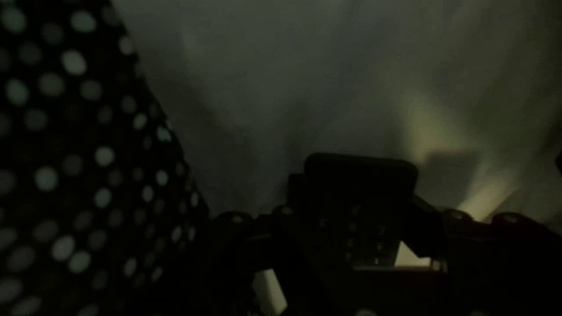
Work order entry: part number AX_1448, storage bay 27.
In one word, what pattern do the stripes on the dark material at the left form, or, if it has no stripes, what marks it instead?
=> Dots
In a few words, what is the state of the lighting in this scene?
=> Very dim, mostly in shadow
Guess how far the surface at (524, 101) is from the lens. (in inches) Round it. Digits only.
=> 6
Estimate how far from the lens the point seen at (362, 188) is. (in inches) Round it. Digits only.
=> 6
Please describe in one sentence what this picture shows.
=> The picture shows a dimly lit scene in which a dark gripper and a dark object with rounded corners appear in front of a pale surface, with a dark spotted material on the left.
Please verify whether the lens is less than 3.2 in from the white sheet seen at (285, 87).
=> No
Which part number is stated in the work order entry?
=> The part number stated in the work order entry is AX_1448.
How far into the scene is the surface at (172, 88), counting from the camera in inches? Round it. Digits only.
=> 6
